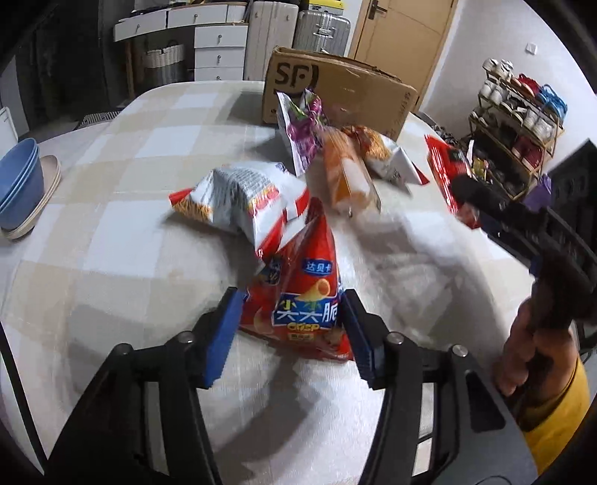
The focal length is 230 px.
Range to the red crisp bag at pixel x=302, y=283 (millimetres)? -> 115 mm
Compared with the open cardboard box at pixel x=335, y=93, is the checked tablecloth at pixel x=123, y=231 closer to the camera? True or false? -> true
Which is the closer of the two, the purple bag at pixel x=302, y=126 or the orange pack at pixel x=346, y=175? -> the orange pack
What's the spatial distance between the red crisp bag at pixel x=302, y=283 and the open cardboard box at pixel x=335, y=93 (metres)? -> 0.314 m
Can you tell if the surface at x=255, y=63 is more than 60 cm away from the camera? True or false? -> true
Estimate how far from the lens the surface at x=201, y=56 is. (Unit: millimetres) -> 1340 mm
